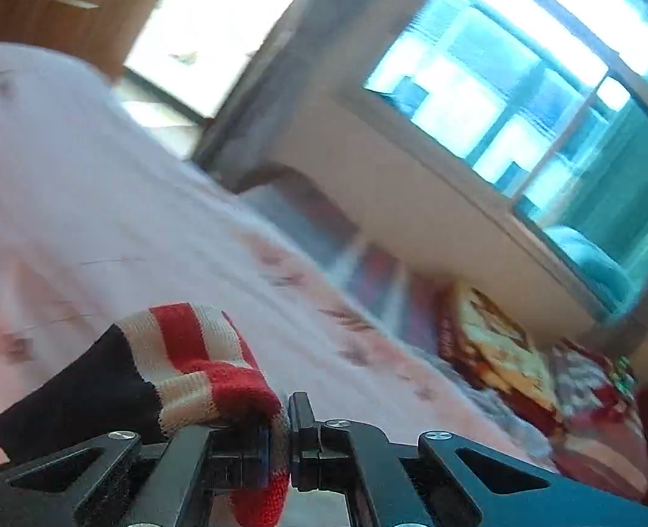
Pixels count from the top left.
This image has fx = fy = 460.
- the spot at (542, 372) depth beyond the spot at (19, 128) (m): 1.12
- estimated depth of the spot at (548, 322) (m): 1.90
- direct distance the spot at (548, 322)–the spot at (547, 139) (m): 0.83
